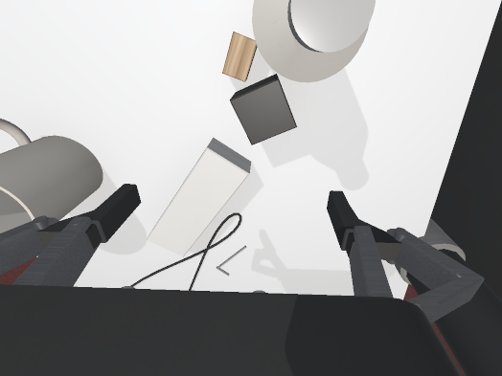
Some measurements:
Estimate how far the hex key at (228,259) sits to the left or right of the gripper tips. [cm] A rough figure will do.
4 centimetres to the left
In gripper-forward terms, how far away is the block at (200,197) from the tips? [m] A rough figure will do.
~0.11 metres
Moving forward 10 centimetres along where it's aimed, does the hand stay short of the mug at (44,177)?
nope
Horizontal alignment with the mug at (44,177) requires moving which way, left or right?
left
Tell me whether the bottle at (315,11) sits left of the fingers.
nope
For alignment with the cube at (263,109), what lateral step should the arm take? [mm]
14 millimetres to the right
